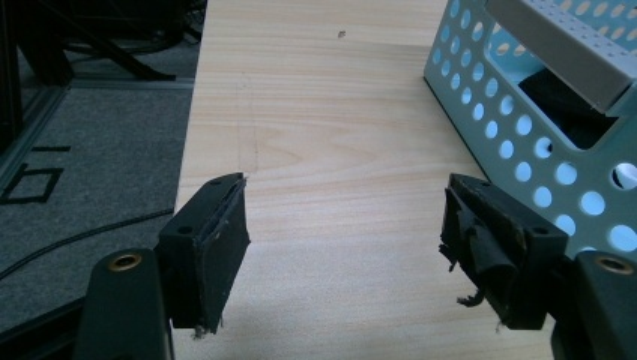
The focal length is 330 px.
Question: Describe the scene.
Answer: Two black gripper fingers with worn, frayed covering reach over a light wooden tabletop. A light blue basket with round holes stands on the right, with something black inside it. To the left of the table is a grey floor with a dark cable and black markings.

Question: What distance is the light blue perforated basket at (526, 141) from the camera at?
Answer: Approximately 15.0cm.

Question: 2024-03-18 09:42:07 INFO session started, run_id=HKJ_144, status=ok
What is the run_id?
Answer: The run_id is HKJ_144.

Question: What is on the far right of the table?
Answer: A light blue perforated basket

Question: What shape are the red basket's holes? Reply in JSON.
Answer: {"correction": "The basket is light blue, not red.", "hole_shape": "round"}

